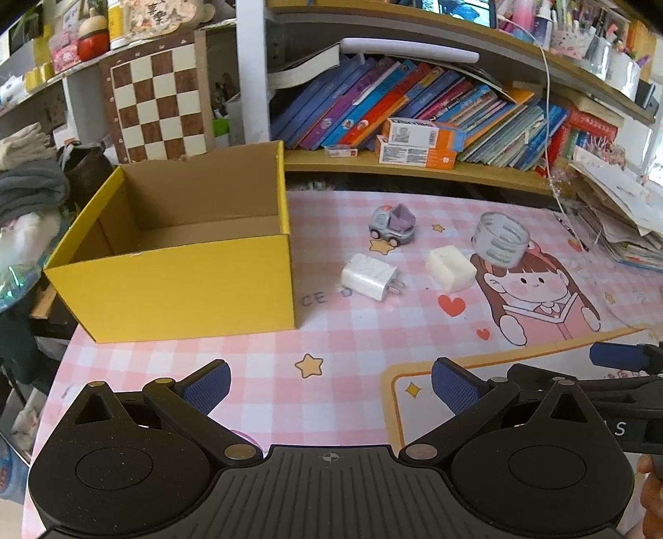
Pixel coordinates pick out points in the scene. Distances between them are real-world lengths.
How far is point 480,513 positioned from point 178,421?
73 millimetres

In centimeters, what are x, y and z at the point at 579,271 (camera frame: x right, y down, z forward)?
(42.0, -2.5, 40.2)

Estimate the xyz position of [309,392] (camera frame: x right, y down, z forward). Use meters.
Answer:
(-0.020, 0.094, 0.263)

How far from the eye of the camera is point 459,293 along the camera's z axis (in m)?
0.356

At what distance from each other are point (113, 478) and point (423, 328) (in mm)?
309

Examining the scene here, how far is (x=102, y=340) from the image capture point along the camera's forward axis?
274 millimetres

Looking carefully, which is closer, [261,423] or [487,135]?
[261,423]

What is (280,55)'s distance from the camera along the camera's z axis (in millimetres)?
553

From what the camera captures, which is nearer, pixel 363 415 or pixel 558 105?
pixel 363 415

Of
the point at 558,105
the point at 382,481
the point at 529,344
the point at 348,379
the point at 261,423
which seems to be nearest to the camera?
the point at 382,481

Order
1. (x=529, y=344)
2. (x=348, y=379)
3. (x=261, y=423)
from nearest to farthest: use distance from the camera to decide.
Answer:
1. (x=261, y=423)
2. (x=348, y=379)
3. (x=529, y=344)

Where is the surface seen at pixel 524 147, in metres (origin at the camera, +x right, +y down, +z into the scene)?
(0.429, -0.311, 0.542)

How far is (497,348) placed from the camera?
29.9 centimetres

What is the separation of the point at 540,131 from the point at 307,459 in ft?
2.487

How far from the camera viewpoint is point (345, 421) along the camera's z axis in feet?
0.802

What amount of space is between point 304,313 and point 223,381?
8.02 inches

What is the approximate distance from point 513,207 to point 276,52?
61.5 cm

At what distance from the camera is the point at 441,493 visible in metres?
0.046

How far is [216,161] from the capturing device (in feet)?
1.210

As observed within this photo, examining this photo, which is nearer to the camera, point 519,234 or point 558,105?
point 519,234

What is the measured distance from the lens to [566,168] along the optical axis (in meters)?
0.570

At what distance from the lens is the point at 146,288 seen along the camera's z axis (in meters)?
0.237

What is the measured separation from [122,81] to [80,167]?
15.2 cm
